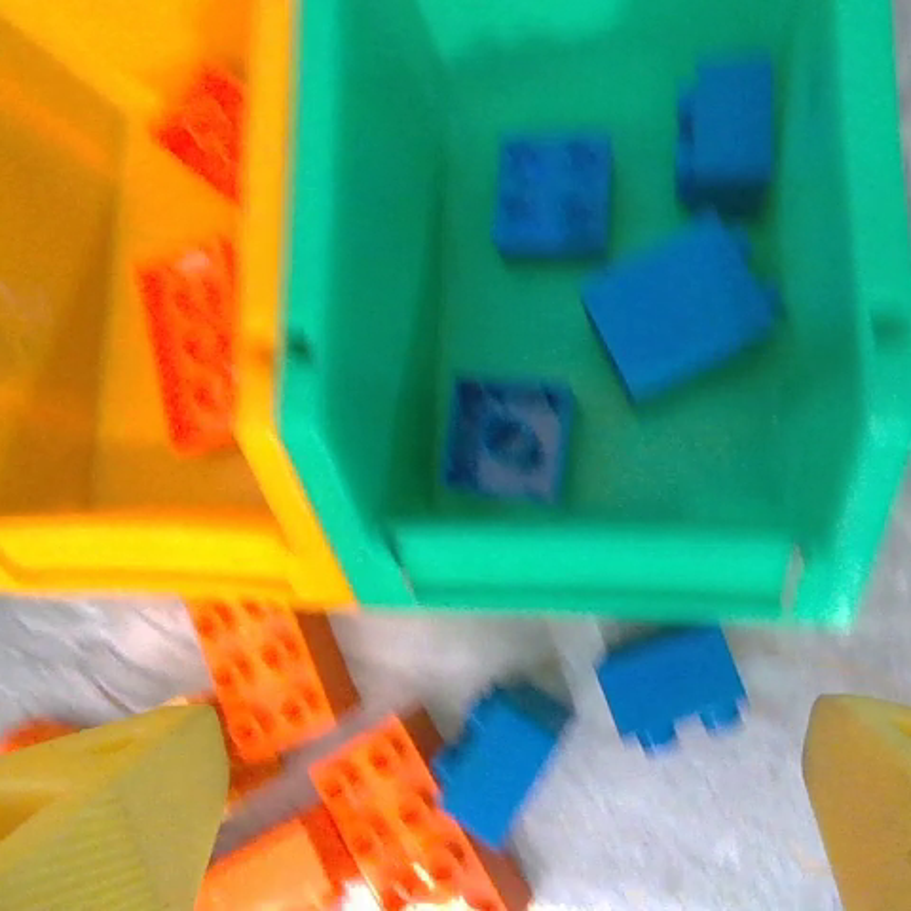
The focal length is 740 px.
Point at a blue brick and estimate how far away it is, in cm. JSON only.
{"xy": [553, 190], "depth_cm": 20.4}
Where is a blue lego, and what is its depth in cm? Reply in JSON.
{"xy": [676, 674], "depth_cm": 17.5}
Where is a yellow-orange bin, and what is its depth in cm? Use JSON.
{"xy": [42, 475], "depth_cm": 22.8}
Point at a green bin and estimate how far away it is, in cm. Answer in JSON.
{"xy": [735, 498], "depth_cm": 20.3}
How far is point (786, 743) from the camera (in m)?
0.196
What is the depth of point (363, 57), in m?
0.172
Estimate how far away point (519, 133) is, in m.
0.228
